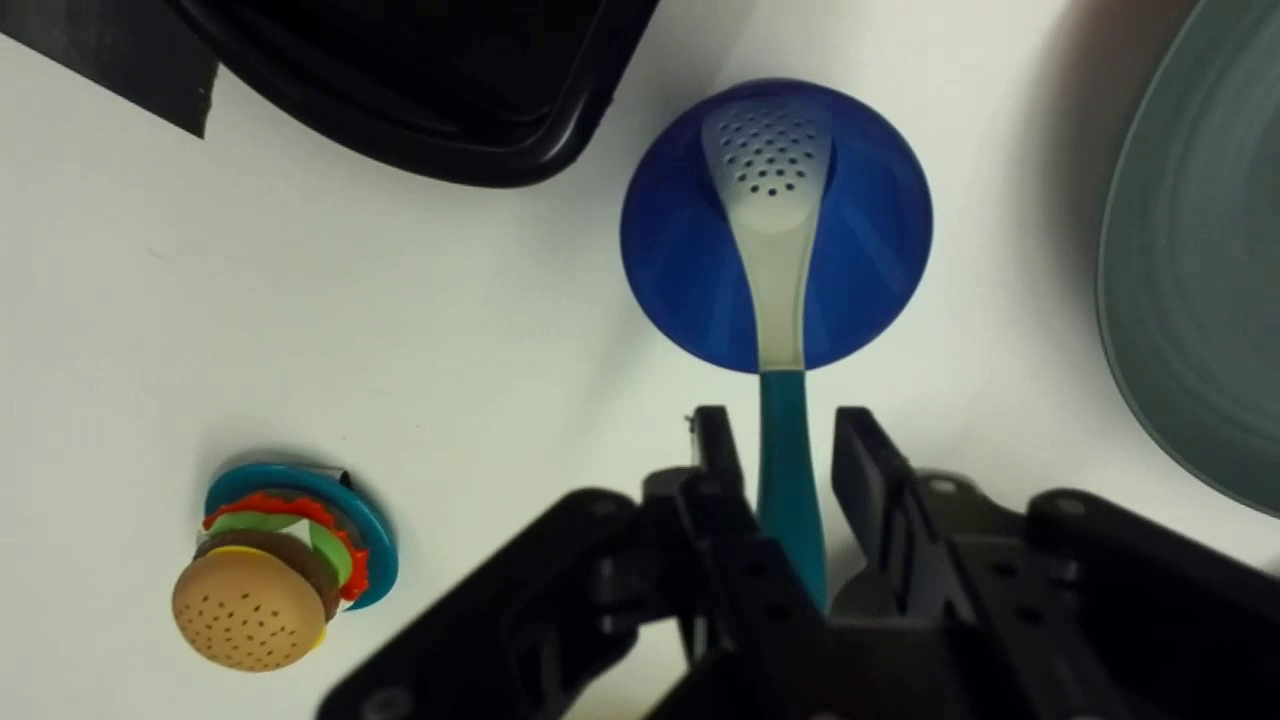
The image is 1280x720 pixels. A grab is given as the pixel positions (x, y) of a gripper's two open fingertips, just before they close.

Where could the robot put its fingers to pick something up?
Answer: [[197, 526], [347, 625]]

